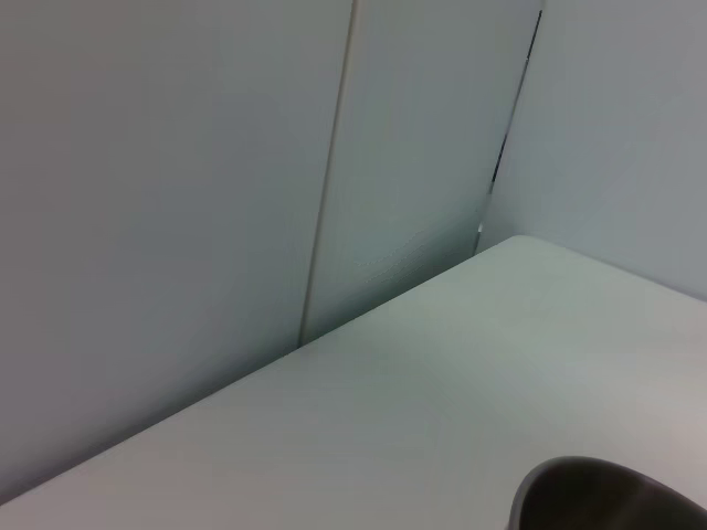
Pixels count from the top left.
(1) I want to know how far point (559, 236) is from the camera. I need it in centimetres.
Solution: Around 80.7 cm.
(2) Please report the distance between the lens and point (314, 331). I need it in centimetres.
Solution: Around 55.5 cm.
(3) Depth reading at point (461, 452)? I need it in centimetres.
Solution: Around 44.3 cm.
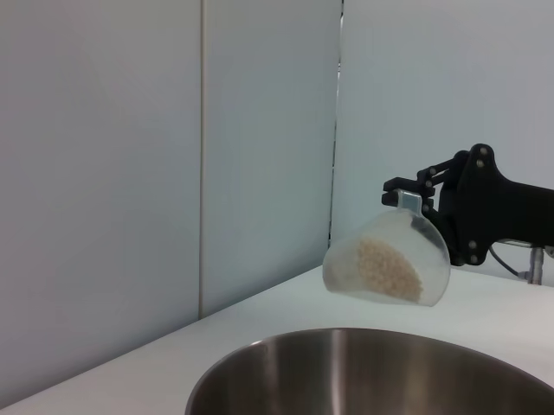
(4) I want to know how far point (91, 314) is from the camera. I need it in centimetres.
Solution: Around 51.0 cm.
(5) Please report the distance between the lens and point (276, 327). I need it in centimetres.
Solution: Around 61.4 cm.
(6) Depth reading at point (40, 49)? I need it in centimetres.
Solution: Around 42.9 cm.
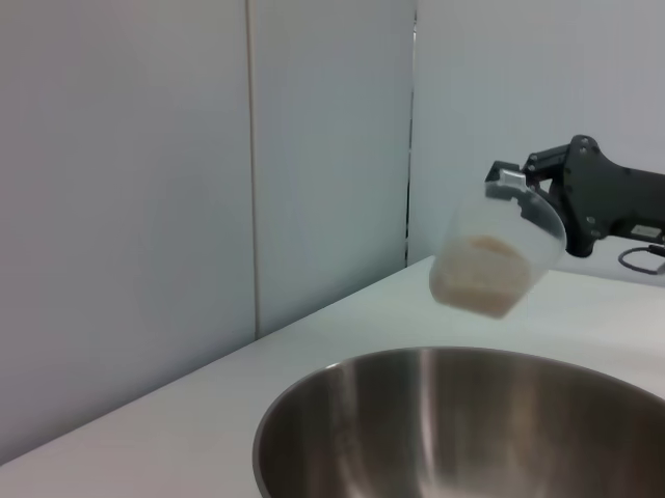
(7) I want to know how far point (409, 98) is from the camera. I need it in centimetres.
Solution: Around 91.2 cm.
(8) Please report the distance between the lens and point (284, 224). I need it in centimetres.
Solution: Around 67.3 cm.
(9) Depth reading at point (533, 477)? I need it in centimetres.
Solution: Around 36.4 cm.
